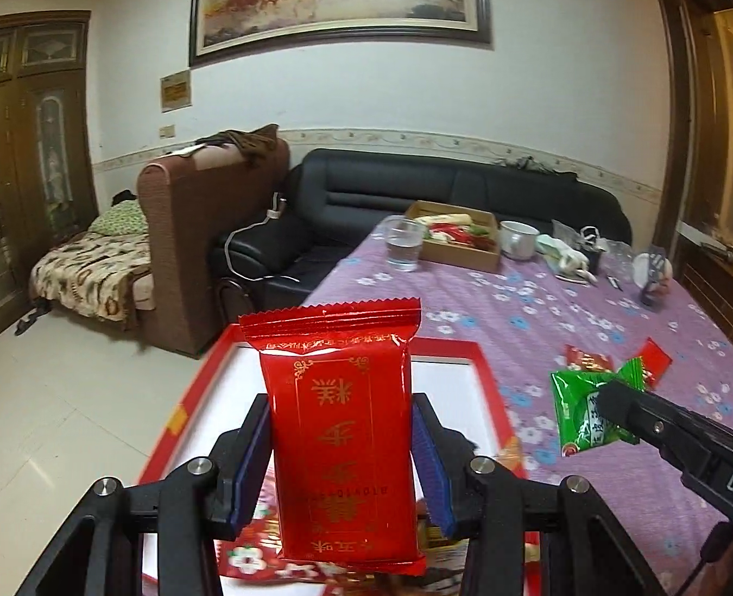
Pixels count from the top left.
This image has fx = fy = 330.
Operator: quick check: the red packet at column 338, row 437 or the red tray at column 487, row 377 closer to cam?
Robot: The red packet, by the look of it.
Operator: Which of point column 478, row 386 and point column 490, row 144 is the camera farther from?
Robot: The more distant is point column 490, row 144.
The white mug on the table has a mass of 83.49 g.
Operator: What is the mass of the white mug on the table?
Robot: The white mug has a mass of 83.49 g.
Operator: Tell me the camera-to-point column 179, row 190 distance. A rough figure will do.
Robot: Close to 1.09m.
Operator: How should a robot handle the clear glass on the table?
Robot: Grip gently and keep it upright
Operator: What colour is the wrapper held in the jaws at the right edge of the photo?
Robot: Green
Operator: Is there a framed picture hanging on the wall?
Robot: Yes, a framed picture hangs on the wall above the sofa.
